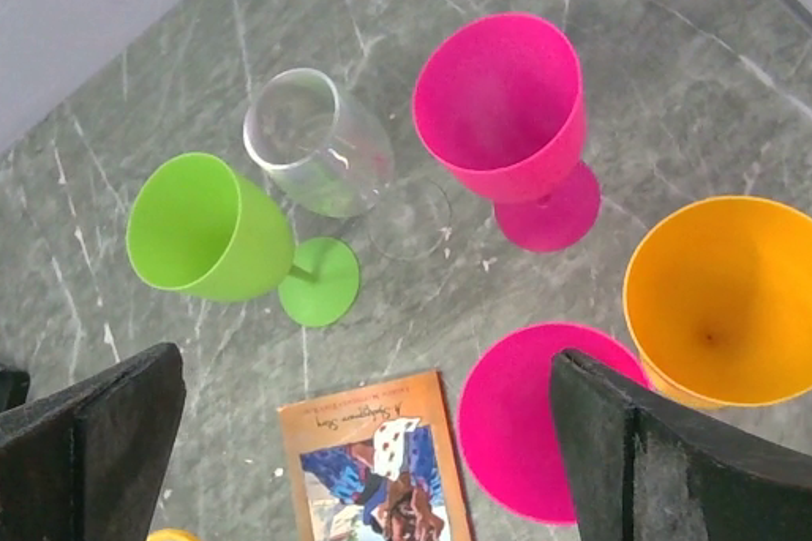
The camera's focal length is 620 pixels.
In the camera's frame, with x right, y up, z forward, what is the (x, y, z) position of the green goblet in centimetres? [-12.2, 3.4, 41.8]
